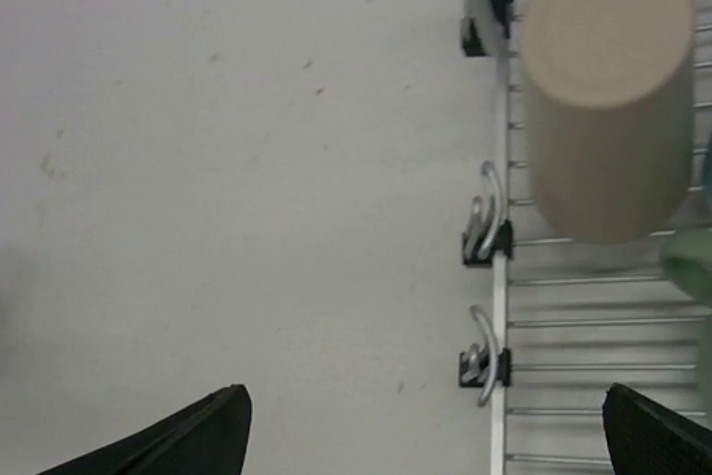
Operator: Which side of the frame should the beige cup be slid toward to align with the gripper?
Robot: left
Operator: Is a 0.063 m forward movement of the gripper going to overshoot the beige cup with the fingertips? Write 1 for yes and 0 for no.
Robot: 0
